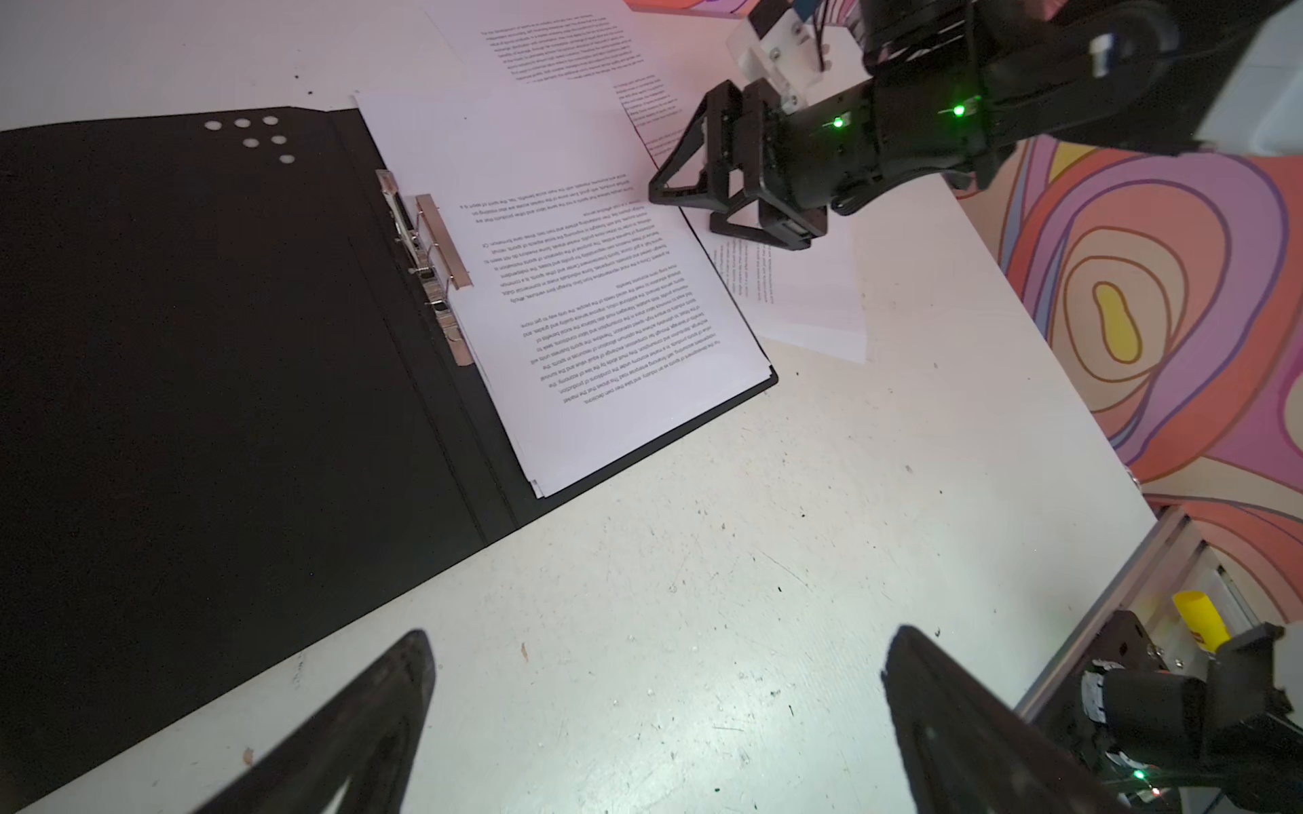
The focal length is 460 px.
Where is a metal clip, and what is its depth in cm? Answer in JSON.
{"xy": [409, 235], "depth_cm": 31.2}
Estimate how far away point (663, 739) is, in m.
0.26
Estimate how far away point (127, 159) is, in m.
0.26
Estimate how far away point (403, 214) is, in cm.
31.8
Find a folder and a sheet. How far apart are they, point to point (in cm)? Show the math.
Folder: pixel (260, 462), depth ≈ 23.9 cm
Sheet: pixel (613, 343), depth ≈ 34.1 cm
Difference in the image plane ≈ 19.0 cm
Depth difference = 34.1 - 23.9 = 10.2 cm
Total distance = √(difference in the image plane² + depth difference²) = √(19.0² + 10.2²) = 21.6 cm
